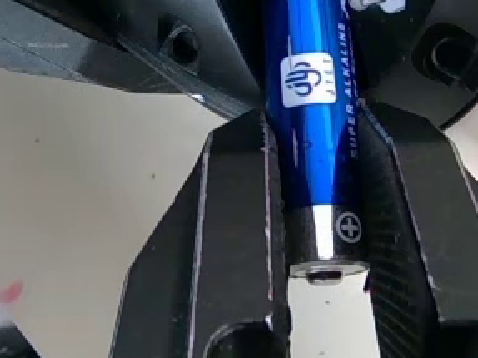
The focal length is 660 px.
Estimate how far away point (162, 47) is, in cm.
10.7
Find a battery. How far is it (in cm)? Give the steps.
Pixel: (312, 97)
Opposite edges: (270, 123), (355, 118)
Apparent size = sqrt((355 - 270)^2 + (123 - 118)^2) = 85 px
True size: about 1.2 cm
Distance from the camera = focal length * true size / apparent size = 660 * 1.2 / 85 = 9.3 cm
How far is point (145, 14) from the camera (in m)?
0.11
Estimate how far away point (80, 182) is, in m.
0.15
